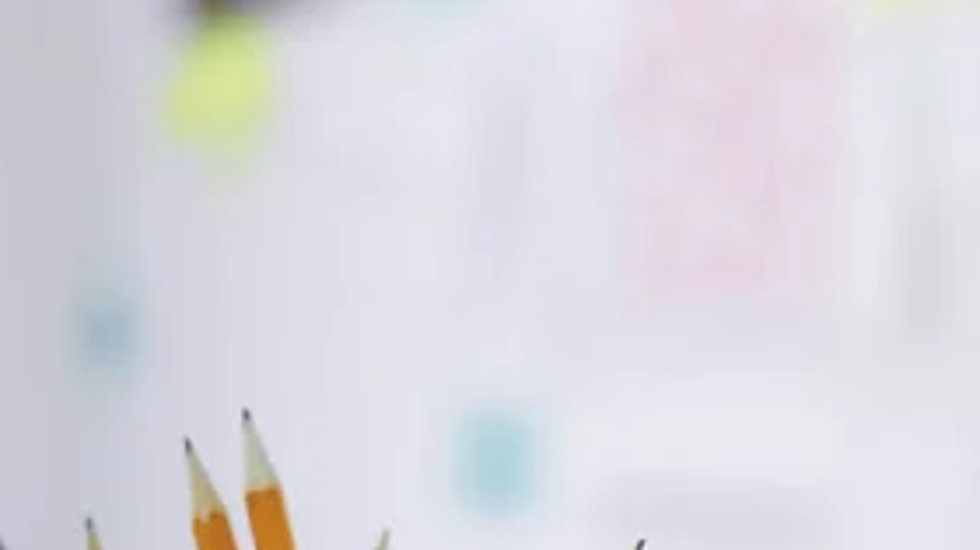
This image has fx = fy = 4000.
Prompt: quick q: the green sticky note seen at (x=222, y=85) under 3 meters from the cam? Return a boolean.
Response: True

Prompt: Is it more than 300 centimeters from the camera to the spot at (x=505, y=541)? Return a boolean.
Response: False

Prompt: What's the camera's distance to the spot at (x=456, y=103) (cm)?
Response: 192.7 centimeters.

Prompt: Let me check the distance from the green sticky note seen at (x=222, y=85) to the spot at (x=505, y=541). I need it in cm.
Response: 27.3 centimeters.

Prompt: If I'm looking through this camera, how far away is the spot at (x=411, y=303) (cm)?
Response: 194.9 centimeters.

